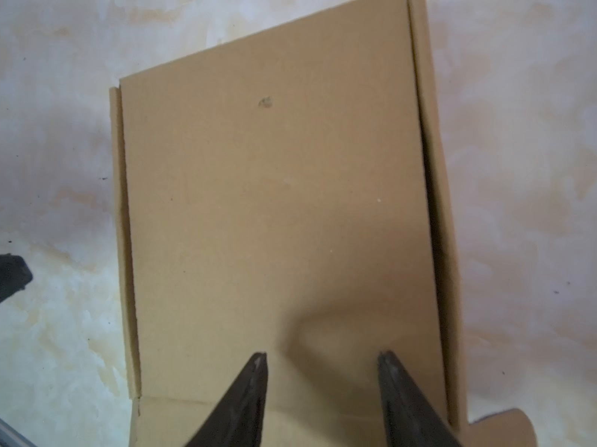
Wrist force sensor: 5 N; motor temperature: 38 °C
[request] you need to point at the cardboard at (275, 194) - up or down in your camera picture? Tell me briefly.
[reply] Up, in the camera frame.
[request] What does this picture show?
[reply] A flattish brown cardboard box lies on a pale, mottled surface, with two dark gripper fingers reaching in from the bottom edge.
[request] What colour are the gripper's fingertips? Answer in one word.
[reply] Black
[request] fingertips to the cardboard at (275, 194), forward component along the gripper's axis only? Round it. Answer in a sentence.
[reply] It's 4 centimetres.
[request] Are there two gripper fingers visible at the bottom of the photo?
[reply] Yes, two gripper fingers are visible there.
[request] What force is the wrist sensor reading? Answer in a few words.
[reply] 5 N
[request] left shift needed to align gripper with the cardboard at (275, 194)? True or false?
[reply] true
